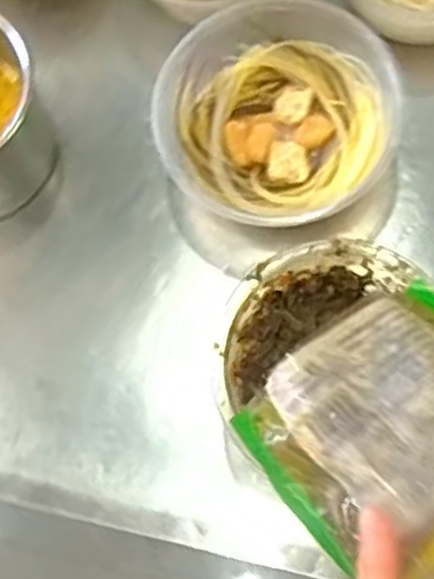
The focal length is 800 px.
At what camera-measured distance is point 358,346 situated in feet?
1.298

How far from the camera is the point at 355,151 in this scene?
55.1cm

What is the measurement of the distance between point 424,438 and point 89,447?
0.846ft

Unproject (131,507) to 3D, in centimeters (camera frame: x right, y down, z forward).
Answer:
(-5.7, 14.7, 53.7)

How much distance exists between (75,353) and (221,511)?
0.502 feet

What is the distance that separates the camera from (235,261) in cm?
59.2

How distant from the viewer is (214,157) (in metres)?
0.577

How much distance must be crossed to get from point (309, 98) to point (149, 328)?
0.668ft

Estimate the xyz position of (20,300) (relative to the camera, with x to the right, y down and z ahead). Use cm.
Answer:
(-14.2, 0.9, 59.5)

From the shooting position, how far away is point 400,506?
362mm

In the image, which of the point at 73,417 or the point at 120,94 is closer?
the point at 73,417

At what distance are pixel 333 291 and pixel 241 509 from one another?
161 mm

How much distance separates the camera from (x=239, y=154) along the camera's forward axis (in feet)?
1.904

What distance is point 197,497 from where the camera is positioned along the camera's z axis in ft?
1.773

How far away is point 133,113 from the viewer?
24.87 inches

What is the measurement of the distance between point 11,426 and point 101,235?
0.501ft

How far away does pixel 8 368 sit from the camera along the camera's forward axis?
576 mm

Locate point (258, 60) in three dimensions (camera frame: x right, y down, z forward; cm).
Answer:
(3.1, -16.8, 59.0)

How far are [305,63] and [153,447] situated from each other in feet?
0.974

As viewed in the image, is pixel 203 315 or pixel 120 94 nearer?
pixel 203 315

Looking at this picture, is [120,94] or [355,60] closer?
[355,60]
